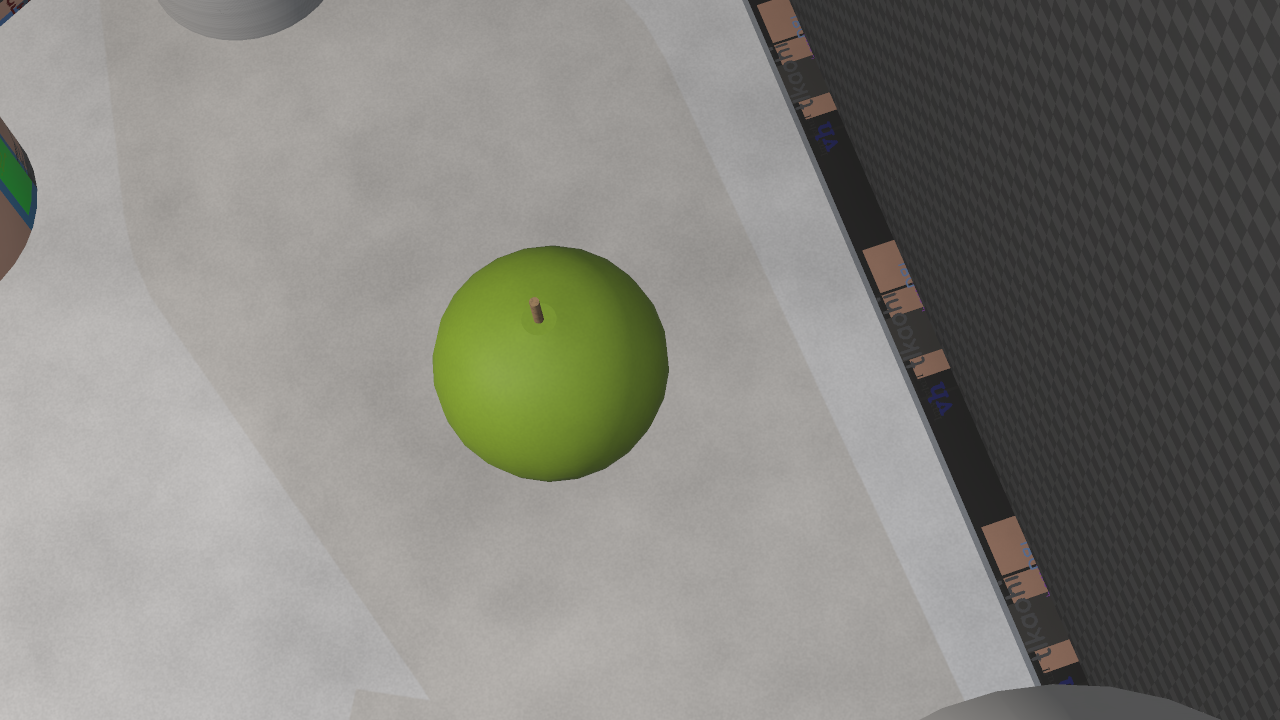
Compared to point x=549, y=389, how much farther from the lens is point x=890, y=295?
My estimate is 35 inches.
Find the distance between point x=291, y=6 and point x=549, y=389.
Around 7 inches.
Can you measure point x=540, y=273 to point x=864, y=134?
It's about 36 inches.
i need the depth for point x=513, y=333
It's 19 inches away.
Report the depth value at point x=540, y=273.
I'd say 20 inches.
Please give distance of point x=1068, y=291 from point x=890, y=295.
It comes to 14 inches.
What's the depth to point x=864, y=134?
Roughly 54 inches.
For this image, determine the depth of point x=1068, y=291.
Point x=1068, y=291 sits about 40 inches away.
